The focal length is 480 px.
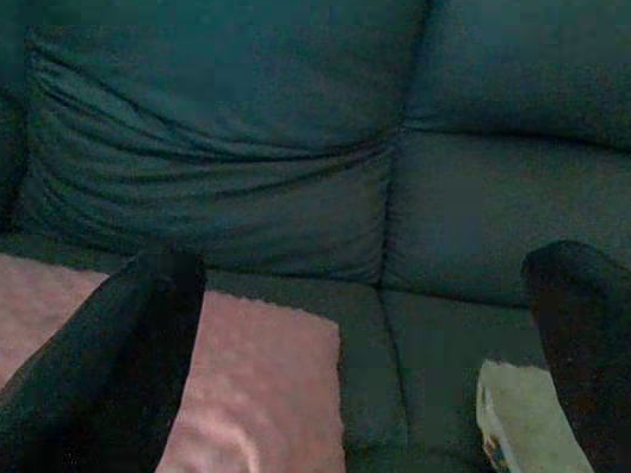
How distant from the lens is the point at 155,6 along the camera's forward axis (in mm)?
546

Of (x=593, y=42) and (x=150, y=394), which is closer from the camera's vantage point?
(x=150, y=394)

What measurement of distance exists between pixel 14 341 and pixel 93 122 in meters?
0.342

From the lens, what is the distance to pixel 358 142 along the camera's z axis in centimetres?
63.2

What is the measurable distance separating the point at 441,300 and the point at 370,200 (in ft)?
0.514

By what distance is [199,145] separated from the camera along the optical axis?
0.586 metres

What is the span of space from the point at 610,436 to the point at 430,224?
55.8 cm

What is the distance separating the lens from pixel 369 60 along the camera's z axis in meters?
0.610

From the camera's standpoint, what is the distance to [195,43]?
1.832 feet

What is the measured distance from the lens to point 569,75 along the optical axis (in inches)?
23.60

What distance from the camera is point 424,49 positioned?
1.973 feet

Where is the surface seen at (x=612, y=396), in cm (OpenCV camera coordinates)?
(4.5, 2.4, 7.2)

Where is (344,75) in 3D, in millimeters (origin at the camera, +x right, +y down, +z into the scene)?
(37, -204, 608)

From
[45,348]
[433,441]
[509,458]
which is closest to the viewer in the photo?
[45,348]

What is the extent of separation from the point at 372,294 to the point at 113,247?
31.9 centimetres

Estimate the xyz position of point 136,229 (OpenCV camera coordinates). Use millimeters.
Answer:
(-217, -9, 590)

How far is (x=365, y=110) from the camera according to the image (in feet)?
2.069

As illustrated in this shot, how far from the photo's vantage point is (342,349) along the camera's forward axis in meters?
0.479

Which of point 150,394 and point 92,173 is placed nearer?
point 150,394

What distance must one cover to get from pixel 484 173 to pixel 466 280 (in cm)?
14.0

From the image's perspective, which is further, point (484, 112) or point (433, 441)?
point (484, 112)

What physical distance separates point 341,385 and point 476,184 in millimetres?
322

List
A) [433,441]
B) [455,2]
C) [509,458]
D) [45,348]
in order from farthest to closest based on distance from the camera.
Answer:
[455,2]
[433,441]
[509,458]
[45,348]
